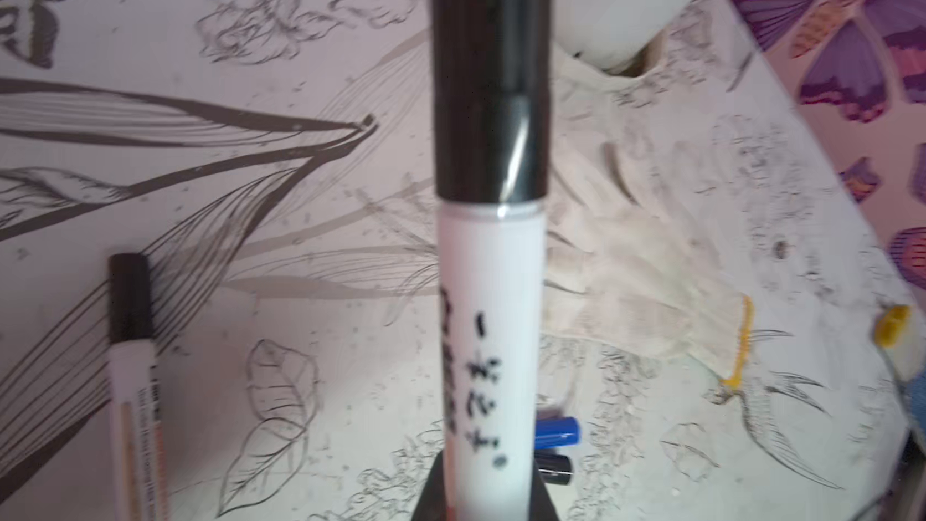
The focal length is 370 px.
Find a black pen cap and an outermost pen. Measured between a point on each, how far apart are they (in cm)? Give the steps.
Black pen cap: pixel (129, 266), depth ≈ 15.3 cm
Outermost pen: pixel (140, 488), depth ≈ 14.0 cm
Difference in the image plane ≈ 8.0 cm
Depth difference = 15.3 − 14.0 = 1.3 cm
Straight-line distance = √(difference in the image plane² + depth difference²) = √(8.0² + 1.3²) = 8.1 cm
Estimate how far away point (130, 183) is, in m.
0.168
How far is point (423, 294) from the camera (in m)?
0.206
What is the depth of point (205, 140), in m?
0.184
